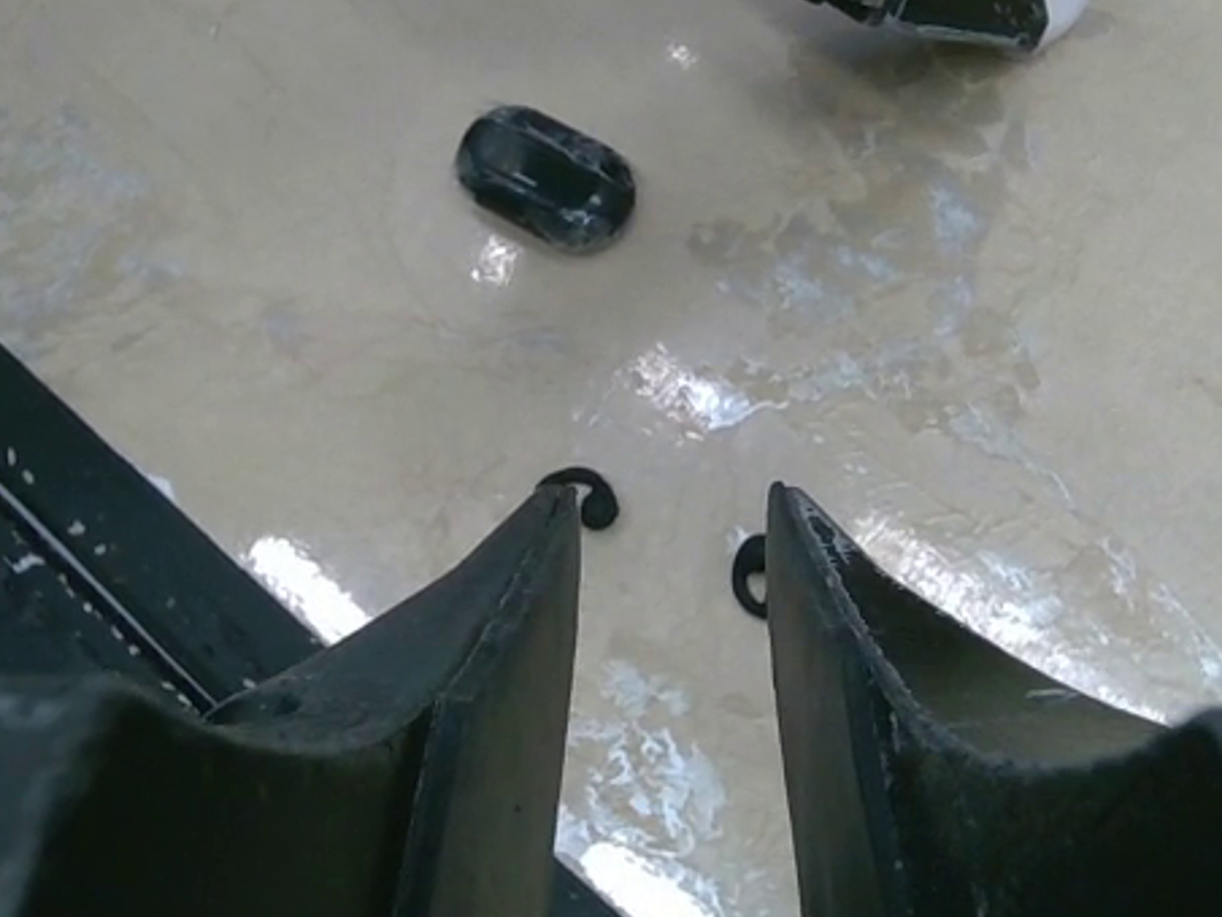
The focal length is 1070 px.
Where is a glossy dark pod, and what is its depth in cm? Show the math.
Pixel: (539, 174)
Opposite edges: (465, 138), (629, 221)
Apparent size = √((629 − 465)² + (221 − 138)²) = 184 px
Real size ≈ 6.4 cm
Depth = focal length × real size ÷ apparent size = 1070 × 6.4 ÷ 184 = 37.2 cm
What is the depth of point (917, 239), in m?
0.360
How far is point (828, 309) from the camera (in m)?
0.356
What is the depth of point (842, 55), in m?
0.385
